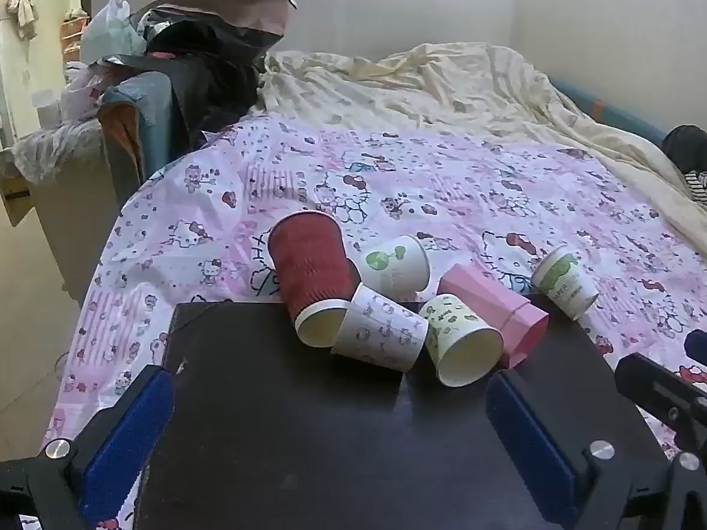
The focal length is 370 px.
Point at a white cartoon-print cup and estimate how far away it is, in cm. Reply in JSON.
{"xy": [381, 329], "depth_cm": 30.6}
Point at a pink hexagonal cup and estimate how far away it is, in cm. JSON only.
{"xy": [496, 309], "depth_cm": 33.9}
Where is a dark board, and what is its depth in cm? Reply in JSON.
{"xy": [328, 448], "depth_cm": 26.6}
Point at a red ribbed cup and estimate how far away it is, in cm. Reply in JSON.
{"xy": [308, 272], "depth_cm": 34.5}
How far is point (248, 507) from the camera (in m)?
0.219
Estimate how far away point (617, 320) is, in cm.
38.6
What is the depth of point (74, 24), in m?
2.252
